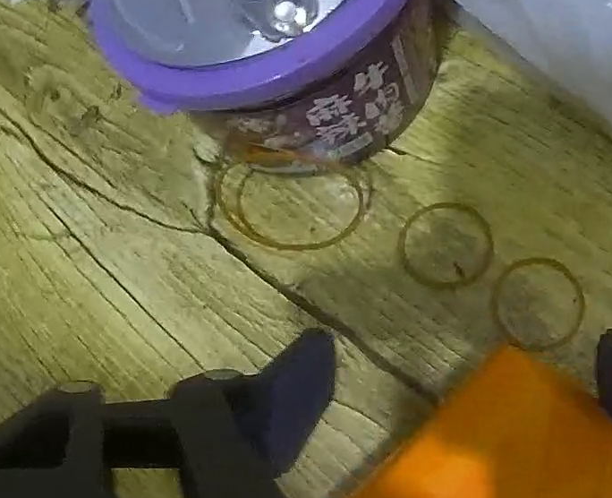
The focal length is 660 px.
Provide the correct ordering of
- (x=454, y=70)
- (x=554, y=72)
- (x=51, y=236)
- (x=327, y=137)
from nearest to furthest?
(x=554, y=72)
(x=327, y=137)
(x=454, y=70)
(x=51, y=236)

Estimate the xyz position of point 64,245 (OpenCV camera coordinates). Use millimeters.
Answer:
(-97, 1, 257)

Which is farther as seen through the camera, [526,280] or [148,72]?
[526,280]

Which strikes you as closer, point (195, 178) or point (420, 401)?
point (420, 401)

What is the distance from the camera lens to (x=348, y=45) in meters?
0.157

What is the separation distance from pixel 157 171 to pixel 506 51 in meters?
0.135

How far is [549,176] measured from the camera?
8.19 inches

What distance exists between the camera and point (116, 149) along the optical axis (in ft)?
0.850

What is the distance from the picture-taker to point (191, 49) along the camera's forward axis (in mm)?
165

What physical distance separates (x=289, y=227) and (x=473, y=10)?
0.104 metres

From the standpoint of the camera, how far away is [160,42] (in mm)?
169

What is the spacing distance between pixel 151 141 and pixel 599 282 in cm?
17.1

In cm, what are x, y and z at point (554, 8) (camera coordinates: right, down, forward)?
(4.7, -4.6, 11.7)

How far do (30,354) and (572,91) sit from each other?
0.219 meters

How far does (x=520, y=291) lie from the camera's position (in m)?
0.203

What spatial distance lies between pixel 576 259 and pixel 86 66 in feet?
0.700

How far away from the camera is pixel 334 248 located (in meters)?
0.224

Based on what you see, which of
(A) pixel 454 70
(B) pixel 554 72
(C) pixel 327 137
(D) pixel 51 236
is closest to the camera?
(B) pixel 554 72

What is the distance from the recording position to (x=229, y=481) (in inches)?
2.73

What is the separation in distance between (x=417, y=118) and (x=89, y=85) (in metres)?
0.142

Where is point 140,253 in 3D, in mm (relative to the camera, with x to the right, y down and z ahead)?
(-62, 2, 246)

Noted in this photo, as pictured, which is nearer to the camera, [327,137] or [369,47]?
[369,47]

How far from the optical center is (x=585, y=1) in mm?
114
